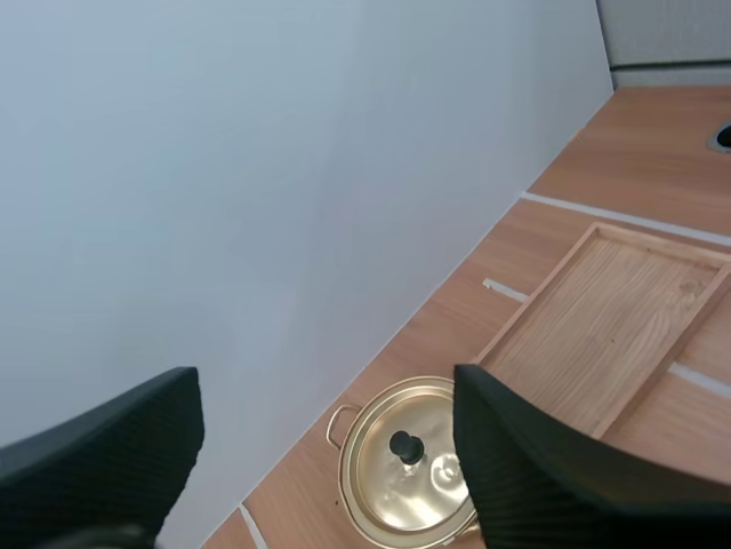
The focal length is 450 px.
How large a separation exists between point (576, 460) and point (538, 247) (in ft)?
1.942

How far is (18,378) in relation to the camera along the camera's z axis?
398 mm

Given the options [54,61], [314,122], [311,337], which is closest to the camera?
[54,61]

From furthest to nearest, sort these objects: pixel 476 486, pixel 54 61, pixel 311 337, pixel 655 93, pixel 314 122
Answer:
pixel 655 93, pixel 311 337, pixel 314 122, pixel 54 61, pixel 476 486

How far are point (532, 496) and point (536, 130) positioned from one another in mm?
692

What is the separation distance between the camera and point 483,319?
0.589m

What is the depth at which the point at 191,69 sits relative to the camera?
1.285 ft

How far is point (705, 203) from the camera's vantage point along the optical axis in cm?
52.8

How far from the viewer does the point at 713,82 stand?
646 mm

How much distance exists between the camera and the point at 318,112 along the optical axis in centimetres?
47.3

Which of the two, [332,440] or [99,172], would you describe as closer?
[99,172]

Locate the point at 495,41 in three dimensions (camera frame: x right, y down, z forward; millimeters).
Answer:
(157, -300, 572)

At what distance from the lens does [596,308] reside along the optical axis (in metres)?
0.506

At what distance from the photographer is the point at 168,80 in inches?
15.14

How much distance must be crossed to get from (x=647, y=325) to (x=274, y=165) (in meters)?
0.427

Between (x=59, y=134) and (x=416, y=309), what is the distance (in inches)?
18.52

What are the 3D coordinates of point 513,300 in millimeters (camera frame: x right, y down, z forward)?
(184, 35, 586)

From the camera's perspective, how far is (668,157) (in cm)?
60.1

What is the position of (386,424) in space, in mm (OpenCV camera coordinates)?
(14, 163, 479)

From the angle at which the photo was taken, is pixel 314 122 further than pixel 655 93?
No

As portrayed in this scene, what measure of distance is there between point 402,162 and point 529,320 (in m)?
0.250

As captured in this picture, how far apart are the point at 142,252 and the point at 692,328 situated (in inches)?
21.34
